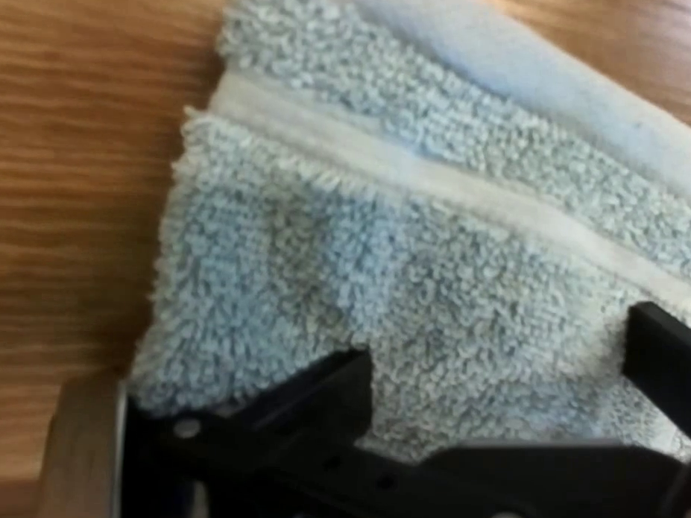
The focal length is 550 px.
Input: Where in the image do you see a pale blue terry towel, and how far from the camera (in inches)?
Output: (446, 267), 5.2 inches
Input: Which is further off, point (680, 41) or point (32, 47)? Tell me briefly.
Output: Point (680, 41), by depth.
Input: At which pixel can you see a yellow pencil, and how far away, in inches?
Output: I can't find the yellow pencil in this picture.
